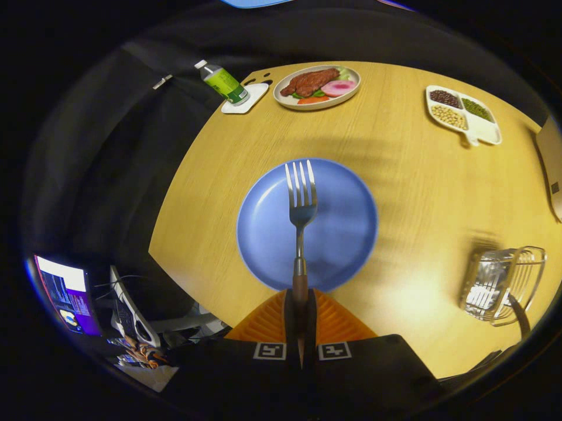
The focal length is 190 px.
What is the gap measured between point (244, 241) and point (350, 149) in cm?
23.3

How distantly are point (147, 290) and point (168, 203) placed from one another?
0.720 meters

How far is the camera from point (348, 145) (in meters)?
0.278

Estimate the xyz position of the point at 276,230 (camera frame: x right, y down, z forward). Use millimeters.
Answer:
(-7, 33, 283)

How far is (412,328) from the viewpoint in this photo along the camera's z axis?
15.7 centimetres

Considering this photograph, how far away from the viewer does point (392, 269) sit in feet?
0.653

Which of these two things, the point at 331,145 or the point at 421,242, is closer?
the point at 421,242

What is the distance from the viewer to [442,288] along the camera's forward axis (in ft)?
0.516

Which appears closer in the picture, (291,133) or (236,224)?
(236,224)

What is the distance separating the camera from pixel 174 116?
2.280ft

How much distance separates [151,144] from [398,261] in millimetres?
971

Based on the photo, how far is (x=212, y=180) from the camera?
15.42 inches

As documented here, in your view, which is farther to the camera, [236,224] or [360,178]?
[236,224]

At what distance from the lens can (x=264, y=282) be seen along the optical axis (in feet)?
0.811

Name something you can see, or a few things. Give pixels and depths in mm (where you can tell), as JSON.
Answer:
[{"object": "white coaster", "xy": [256, 93], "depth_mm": 445}, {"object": "blue plate", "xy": [263, 234], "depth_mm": 290}, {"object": "wire cutlery holder", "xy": [503, 283]}, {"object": "bottle", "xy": [223, 82]}, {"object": "divided dish", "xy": [462, 114]}, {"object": "fork", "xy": [301, 202]}]

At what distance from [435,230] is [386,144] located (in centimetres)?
16.4

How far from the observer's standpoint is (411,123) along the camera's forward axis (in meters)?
0.238

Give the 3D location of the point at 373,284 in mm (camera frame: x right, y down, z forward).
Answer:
(114, 107, 204)
